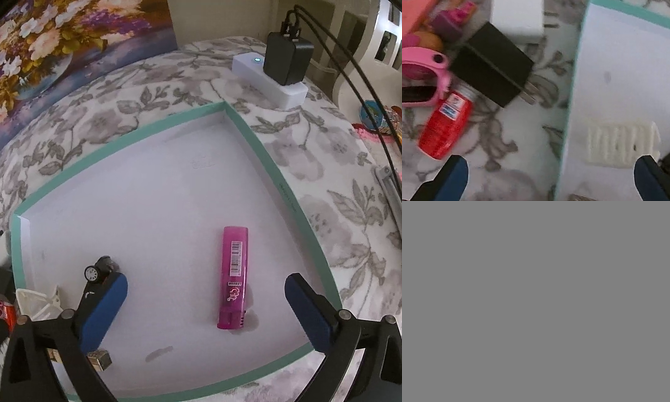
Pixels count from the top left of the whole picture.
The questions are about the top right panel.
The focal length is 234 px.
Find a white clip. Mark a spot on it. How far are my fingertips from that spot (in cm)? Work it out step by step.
Where the fingertips would meet: at (549, 155), depth ≈ 13.1 cm
White clip: at (621, 144), depth ≈ 14.6 cm
Ahead = object depth − fingertip depth = 14.6 − 13.1 = 1.5 cm
Right of the fingertips ≈ 4.7 cm
Down from the fingertips ≈ -0.2 cm
Distance = √(ahead² + right² + down²) = √(1.5² + 4.7² + (-0.2)²) = 4.9 cm
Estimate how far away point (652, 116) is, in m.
0.200
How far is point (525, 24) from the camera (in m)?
0.176
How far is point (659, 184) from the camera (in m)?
0.083
